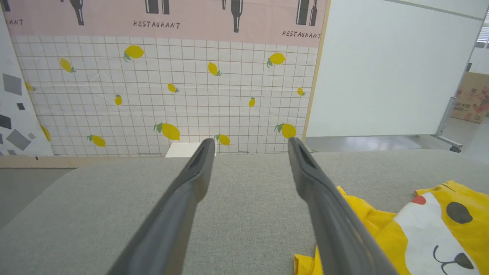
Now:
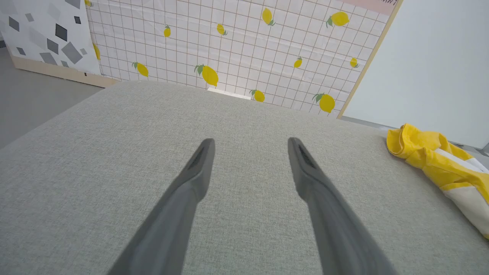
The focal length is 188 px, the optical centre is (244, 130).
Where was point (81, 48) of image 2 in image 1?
[28, 133]
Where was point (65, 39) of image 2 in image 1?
[9, 127]
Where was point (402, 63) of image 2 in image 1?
[342, 81]
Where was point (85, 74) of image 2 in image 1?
[36, 158]
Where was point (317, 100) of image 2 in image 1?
[279, 130]
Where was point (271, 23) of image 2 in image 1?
[218, 73]
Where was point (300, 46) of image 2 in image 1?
[249, 87]
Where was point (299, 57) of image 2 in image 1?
[252, 97]
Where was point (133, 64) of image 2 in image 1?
[88, 137]
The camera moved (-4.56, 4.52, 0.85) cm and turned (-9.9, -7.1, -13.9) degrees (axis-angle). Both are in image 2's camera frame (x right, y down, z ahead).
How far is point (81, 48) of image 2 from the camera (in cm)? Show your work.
In image 1: (28, 133)
Lens distortion: too large to triangulate
Estimated depth ≈ 88.7 cm
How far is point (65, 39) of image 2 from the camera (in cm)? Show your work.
In image 1: (9, 127)
Lens distortion: too large to triangulate
Estimated depth ≈ 86.7 cm
